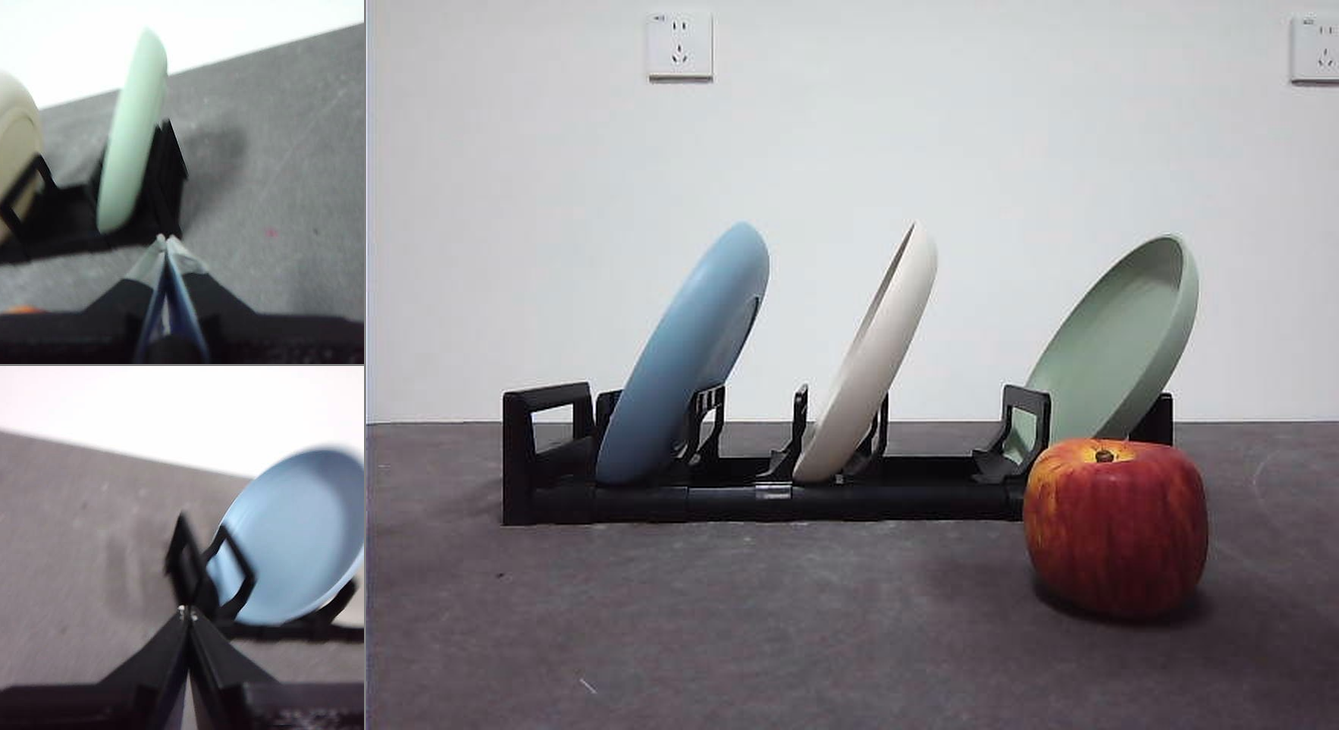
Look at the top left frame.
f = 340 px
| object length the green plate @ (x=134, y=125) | 17.7 cm |
